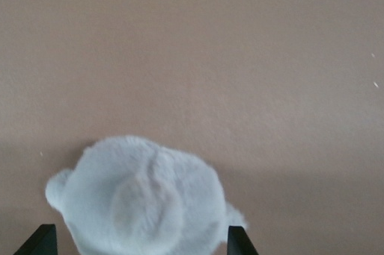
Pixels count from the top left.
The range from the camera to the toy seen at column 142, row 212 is 0.17 metres.
